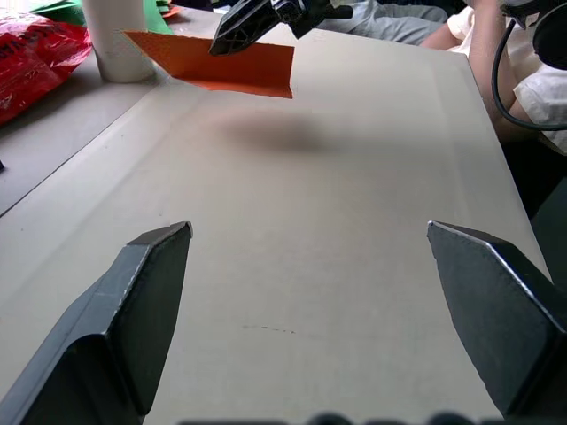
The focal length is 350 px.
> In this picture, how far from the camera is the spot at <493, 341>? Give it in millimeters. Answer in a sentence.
The distance between the lens and the spot at <493, 341> is 72 mm.
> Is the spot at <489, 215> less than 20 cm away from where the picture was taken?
no
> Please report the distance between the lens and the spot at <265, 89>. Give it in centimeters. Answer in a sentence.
The camera is separated from the spot at <265, 89> by 36 cm.
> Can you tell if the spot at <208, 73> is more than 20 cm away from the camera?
yes
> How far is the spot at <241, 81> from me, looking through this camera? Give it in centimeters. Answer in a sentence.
The distance between the lens and the spot at <241, 81> is 36 cm.
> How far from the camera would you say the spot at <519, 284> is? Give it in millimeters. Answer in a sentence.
Relative to the camera, the spot at <519, 284> sits at a depth of 65 mm.
